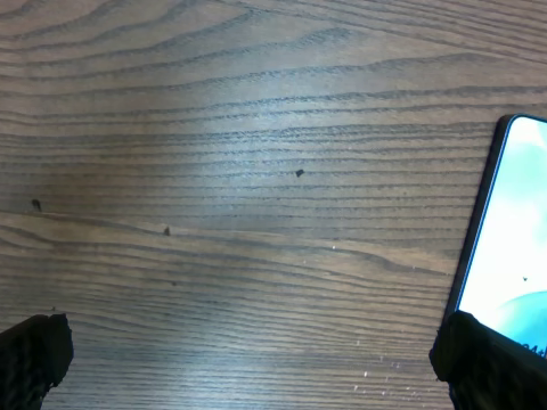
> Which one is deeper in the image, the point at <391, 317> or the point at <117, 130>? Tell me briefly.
Looks like the point at <391, 317>.
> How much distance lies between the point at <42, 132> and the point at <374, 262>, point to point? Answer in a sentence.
I'd say 19.9 cm.
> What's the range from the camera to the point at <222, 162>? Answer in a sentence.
The depth is 20.1 cm.
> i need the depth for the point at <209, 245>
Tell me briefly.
Depth: 20.5 cm.
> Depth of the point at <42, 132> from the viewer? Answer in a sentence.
The point at <42, 132> sits about 17.7 cm away.
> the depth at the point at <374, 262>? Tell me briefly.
Close to 23.0 cm.
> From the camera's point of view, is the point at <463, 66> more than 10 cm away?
yes
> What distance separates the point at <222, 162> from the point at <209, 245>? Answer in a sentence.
The distance is about 4.7 cm.
